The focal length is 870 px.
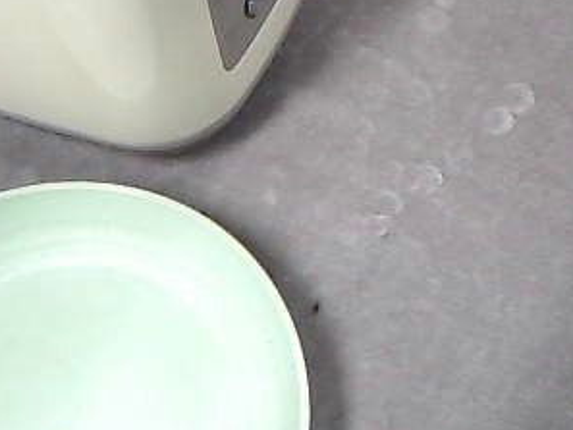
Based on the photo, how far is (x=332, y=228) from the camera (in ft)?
1.213

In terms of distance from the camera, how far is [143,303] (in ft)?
1.176

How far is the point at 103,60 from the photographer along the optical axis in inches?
12.69

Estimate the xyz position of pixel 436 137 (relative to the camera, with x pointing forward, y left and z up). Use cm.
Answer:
(38.7, -6.6, 3.4)

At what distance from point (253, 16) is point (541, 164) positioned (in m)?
0.137

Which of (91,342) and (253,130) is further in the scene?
(253,130)

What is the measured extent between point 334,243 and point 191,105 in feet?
0.271

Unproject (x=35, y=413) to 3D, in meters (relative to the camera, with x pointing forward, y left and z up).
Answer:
(0.336, 0.098, -0.078)

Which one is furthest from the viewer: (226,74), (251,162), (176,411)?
(251,162)

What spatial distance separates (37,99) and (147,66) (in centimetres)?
6.5

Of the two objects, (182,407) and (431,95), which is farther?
(431,95)

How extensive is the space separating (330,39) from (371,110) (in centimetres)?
4.6

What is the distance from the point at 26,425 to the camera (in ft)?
1.097

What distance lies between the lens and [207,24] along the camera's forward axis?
1.074ft

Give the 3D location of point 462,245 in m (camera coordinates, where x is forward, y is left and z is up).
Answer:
(0.360, -0.072, -0.013)

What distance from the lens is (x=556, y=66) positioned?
0.401 metres

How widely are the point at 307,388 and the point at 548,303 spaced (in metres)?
0.106

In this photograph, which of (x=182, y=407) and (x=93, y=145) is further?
(x=93, y=145)

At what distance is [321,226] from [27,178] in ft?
0.447

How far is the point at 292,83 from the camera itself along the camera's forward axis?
0.409m

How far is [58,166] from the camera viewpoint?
1.303 ft

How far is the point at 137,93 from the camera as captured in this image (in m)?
0.340

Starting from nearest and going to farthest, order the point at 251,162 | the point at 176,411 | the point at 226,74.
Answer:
the point at 176,411
the point at 226,74
the point at 251,162
